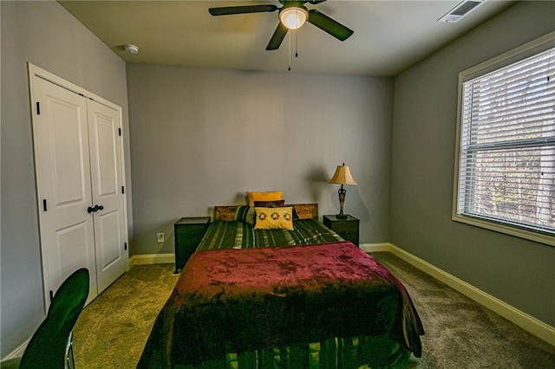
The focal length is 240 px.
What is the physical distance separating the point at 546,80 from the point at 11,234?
413 centimetres

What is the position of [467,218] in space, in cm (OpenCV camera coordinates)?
(203, 37, 254)

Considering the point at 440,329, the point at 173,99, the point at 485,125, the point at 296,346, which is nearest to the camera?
the point at 296,346

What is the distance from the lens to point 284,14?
1758mm

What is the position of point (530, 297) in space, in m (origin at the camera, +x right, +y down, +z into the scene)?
(2.11, 0.94, 1.98)

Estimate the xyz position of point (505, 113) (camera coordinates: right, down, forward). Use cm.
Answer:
(210, -65, 219)

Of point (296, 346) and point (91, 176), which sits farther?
point (91, 176)

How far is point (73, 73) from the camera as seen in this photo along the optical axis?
88.1 inches

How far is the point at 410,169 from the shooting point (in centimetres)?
341

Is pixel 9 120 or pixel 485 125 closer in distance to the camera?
pixel 9 120

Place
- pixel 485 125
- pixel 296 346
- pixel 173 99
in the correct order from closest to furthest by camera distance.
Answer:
pixel 296 346 < pixel 485 125 < pixel 173 99

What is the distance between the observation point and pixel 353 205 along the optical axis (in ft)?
12.5

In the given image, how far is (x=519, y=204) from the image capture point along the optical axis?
6.88ft

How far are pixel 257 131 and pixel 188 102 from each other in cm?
105

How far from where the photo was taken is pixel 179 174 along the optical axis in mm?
3418

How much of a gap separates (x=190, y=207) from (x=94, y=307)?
4.99 ft

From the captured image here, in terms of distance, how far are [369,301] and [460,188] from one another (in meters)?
1.93

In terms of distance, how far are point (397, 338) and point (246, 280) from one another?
107 centimetres

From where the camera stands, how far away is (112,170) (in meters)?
2.86

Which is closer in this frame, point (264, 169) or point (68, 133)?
point (68, 133)

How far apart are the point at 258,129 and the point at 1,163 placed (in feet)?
8.50

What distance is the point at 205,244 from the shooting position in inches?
93.1

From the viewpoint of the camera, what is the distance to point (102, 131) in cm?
268
